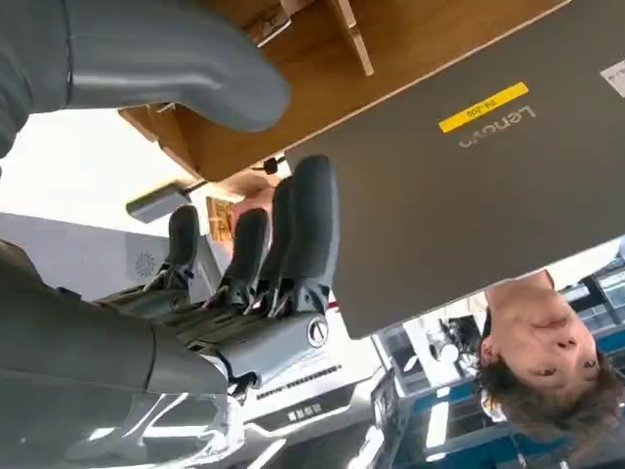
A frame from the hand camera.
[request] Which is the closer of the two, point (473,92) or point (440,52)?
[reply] Point (440,52).
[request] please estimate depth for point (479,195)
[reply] 34.8 centimeters.
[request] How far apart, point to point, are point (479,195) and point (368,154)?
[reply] 10.7 centimeters.
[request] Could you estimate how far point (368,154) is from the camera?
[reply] 40.1 centimeters.
